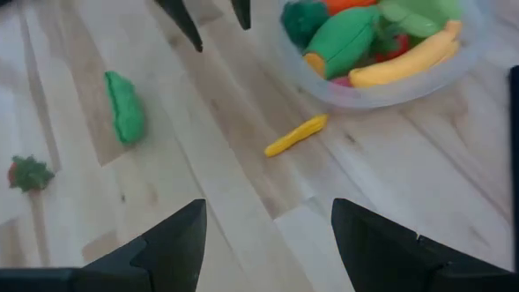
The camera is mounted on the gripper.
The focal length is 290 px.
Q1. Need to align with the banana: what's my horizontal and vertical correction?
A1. right 13.0 centimeters, up 5.1 centimeters

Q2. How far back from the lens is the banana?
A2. 24.7 centimeters

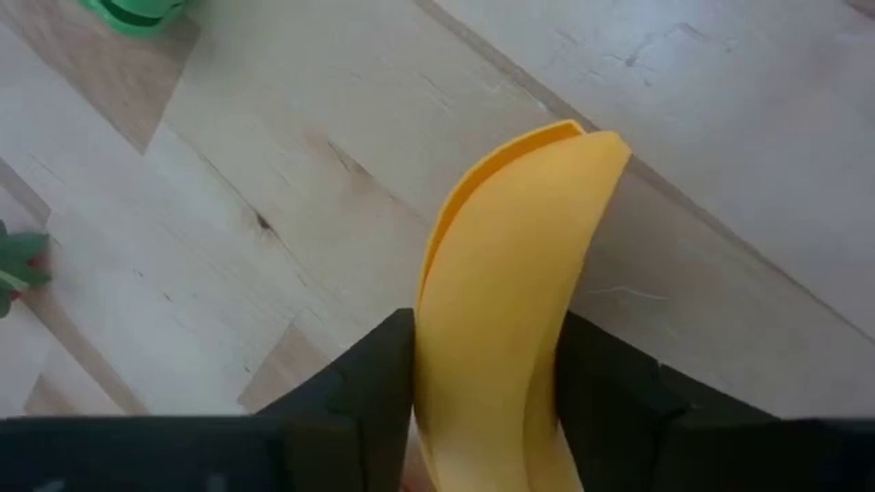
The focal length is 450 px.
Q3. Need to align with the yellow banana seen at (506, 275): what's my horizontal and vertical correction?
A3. right 0.2 centimeters, up 2.2 centimeters

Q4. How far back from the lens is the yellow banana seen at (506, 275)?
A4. 8.2 centimeters

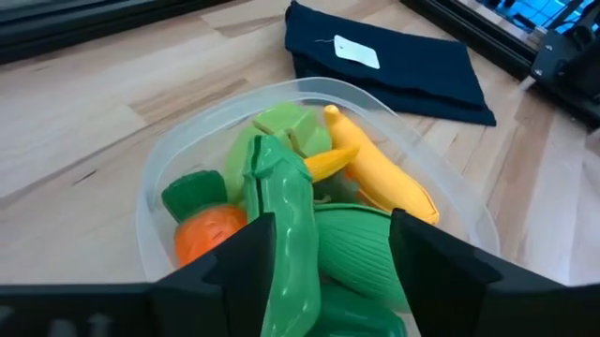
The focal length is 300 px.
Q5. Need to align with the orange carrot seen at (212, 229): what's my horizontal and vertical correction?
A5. left 5.1 centimeters, down 1.5 centimeters

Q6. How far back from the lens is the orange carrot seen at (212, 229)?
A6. 13.5 centimeters

